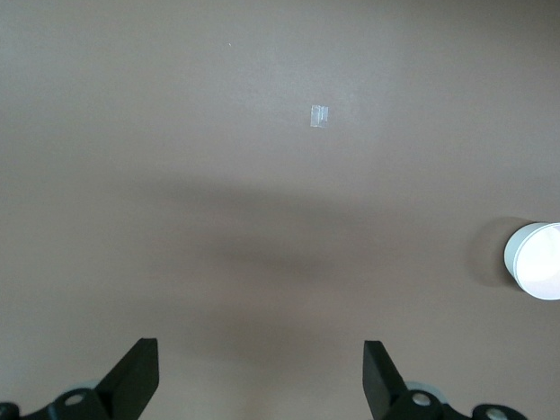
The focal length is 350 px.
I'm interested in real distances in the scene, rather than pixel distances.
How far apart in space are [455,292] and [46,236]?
67.8 cm

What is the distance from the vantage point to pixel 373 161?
530 millimetres

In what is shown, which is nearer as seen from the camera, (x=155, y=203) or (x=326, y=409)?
(x=155, y=203)

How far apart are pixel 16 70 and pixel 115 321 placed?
0.416 m

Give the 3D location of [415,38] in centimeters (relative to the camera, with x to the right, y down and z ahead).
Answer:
(19.3, -24.4, 49.3)

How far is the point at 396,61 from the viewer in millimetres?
500

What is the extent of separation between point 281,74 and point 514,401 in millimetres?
690

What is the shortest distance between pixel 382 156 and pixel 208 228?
0.293 m

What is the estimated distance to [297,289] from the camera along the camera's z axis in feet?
1.885

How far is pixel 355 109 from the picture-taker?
20.27 inches

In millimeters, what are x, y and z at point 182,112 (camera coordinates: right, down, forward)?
(-144, -144, 521)

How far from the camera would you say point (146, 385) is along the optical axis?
0.138m

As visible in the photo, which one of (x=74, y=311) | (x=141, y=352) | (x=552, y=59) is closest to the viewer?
(x=141, y=352)

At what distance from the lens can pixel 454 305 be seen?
0.574 m

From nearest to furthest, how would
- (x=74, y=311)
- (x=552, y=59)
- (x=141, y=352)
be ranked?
1. (x=141, y=352)
2. (x=552, y=59)
3. (x=74, y=311)

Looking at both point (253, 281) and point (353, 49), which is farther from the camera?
point (253, 281)

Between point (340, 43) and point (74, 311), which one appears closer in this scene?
point (340, 43)

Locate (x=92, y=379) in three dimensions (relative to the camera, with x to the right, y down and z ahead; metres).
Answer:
(-0.337, 0.303, 0.619)

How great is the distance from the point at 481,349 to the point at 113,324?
2.086 feet

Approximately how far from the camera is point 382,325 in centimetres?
58.5

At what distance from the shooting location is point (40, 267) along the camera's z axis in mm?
577

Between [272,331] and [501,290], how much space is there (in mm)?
387

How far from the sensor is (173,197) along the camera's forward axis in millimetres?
547
